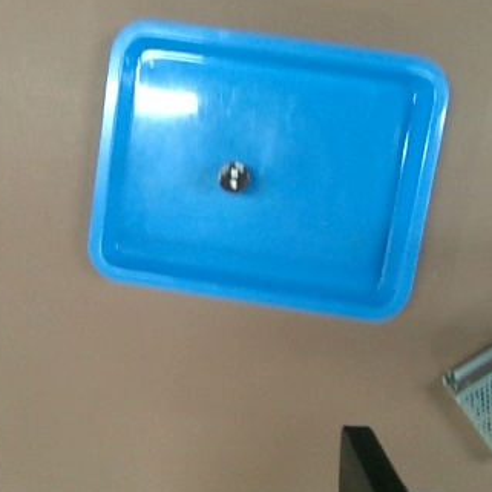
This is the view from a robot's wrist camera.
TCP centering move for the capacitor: 2 in right; 3 in up
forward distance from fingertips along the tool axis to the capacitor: 17 in
